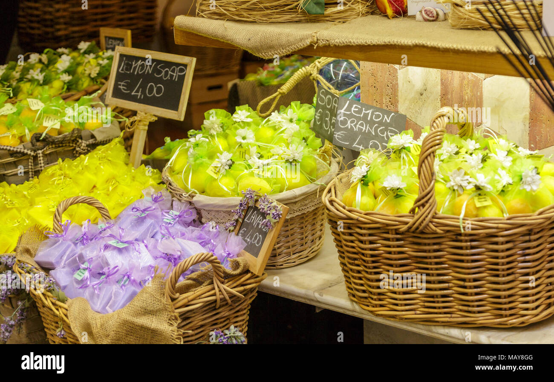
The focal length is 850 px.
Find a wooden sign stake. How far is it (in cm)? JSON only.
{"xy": [139, 135], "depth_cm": 184.6}
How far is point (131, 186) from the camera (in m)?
1.733
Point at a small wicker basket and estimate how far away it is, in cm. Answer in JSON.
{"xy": [186, 305], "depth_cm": 138.0}
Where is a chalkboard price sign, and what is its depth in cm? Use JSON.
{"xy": [150, 82], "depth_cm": 179.0}
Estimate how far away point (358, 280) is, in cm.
139.4
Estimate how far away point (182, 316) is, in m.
1.375
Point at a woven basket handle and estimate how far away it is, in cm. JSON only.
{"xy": [428, 171], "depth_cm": 126.1}
